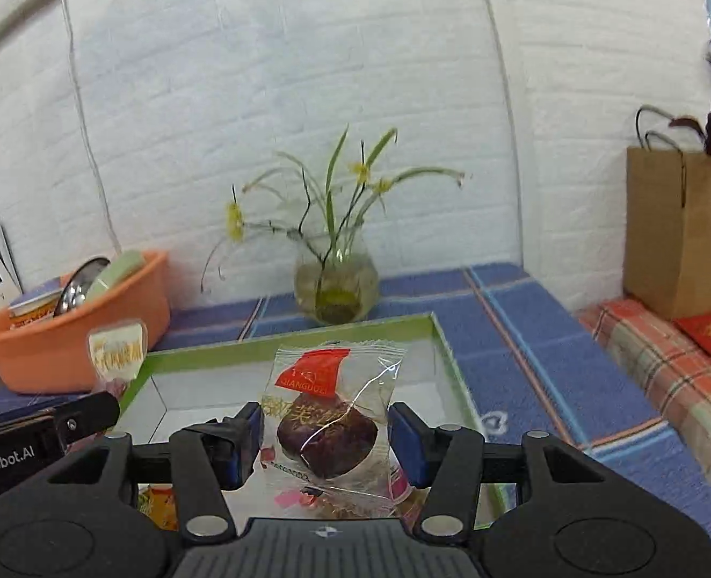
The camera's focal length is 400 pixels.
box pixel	(x=444, y=349)
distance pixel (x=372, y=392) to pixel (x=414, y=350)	0.221 m
